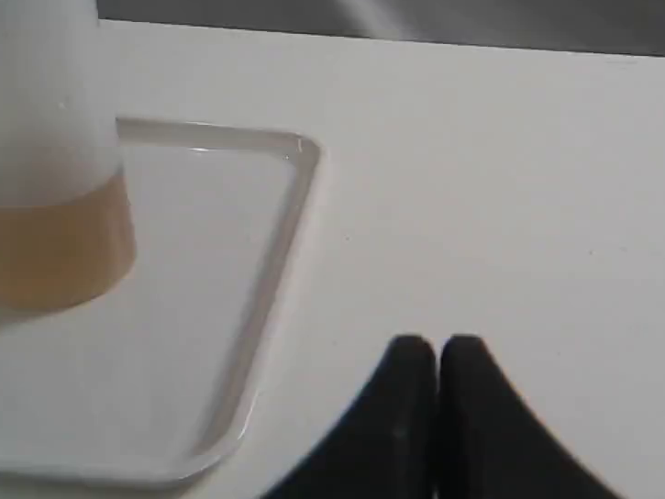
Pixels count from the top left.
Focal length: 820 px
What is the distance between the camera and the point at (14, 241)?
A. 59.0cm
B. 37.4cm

B

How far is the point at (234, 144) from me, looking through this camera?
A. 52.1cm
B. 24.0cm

A

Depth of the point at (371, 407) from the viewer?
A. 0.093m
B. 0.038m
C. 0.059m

A

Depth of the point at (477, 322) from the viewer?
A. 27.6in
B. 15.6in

B

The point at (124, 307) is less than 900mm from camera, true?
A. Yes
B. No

A

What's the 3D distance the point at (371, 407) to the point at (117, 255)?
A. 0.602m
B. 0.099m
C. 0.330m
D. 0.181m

C

